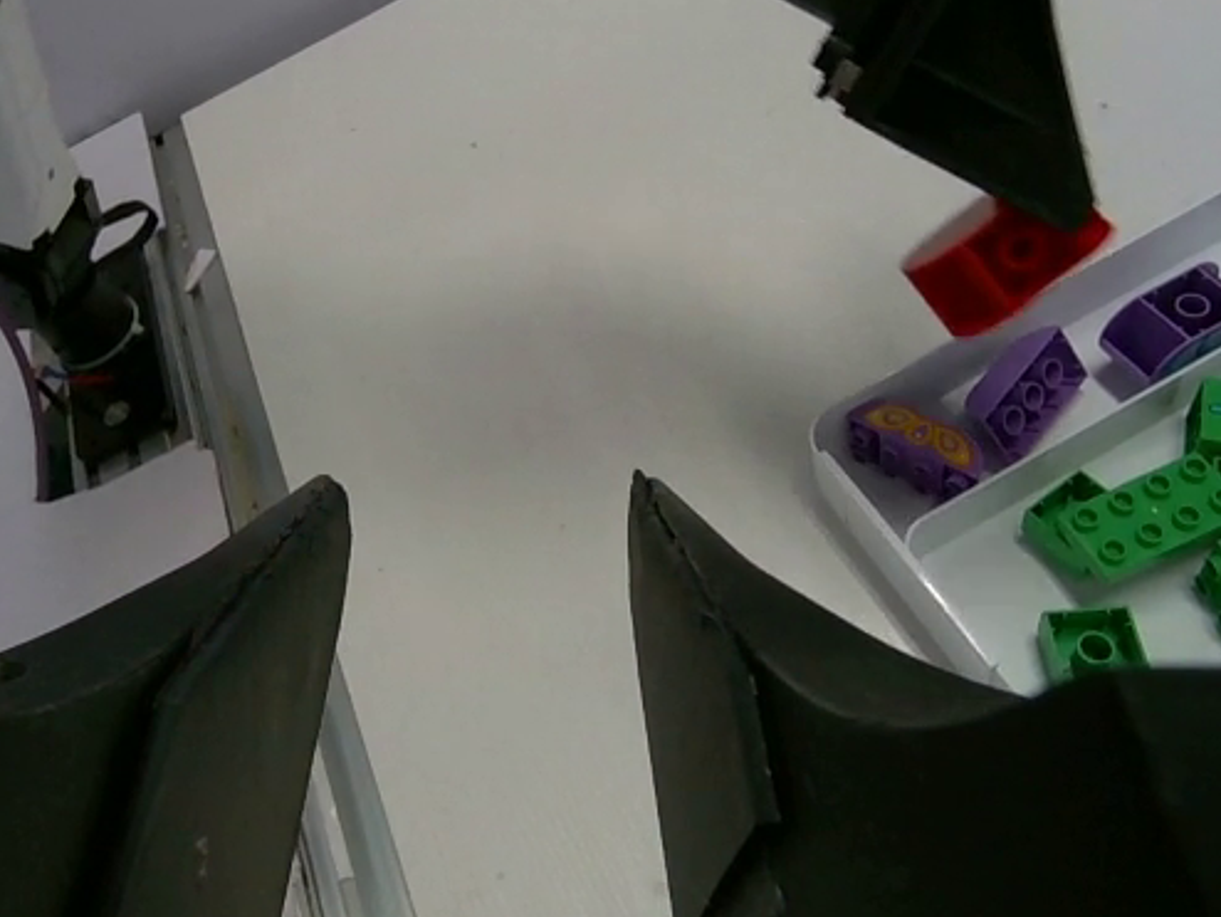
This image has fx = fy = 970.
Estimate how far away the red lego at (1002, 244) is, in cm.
34.1
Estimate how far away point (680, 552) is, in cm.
11.0
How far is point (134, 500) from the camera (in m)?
0.605
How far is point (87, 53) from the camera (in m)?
0.848
